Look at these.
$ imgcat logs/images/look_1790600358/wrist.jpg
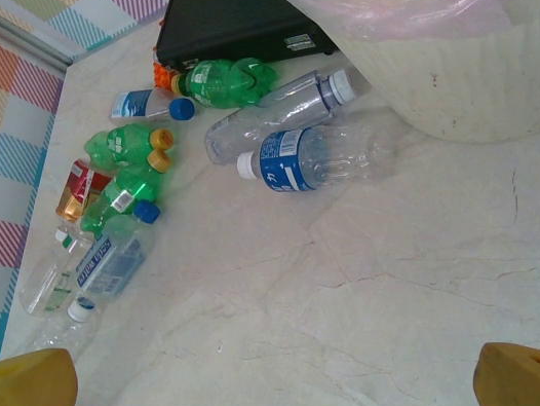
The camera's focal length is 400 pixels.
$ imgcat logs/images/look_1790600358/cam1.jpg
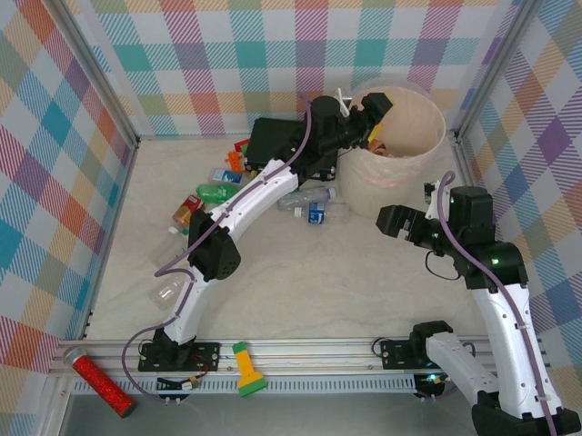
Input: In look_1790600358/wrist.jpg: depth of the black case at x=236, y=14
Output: 49.1 cm
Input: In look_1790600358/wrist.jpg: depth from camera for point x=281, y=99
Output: 43.0 cm
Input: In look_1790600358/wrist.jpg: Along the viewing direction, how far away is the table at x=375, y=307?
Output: 36.3 cm
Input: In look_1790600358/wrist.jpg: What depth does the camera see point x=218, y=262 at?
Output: 48.2 cm
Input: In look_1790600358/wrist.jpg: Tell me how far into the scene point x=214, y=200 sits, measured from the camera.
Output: 51.5 cm
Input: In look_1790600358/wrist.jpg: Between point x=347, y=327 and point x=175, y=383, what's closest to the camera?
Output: point x=347, y=327
